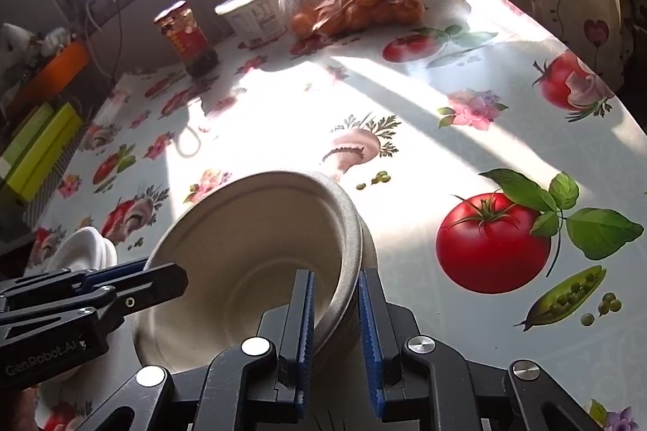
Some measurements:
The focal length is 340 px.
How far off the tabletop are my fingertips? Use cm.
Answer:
approx. 6.6cm
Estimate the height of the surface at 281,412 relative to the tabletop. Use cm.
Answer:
approx. 10.6cm
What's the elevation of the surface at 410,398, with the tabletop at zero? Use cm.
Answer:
approx. 9.8cm
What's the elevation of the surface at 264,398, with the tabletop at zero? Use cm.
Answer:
approx. 10.9cm
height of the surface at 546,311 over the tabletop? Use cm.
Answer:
approx. 0.0cm
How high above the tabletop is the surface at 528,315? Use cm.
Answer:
approx. 0.0cm
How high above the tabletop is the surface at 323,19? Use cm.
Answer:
approx. 3.0cm
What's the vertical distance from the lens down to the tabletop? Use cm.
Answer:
approx. 17.9cm
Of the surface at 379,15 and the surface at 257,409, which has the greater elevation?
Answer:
the surface at 257,409
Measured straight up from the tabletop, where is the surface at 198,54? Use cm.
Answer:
approx. 3.7cm
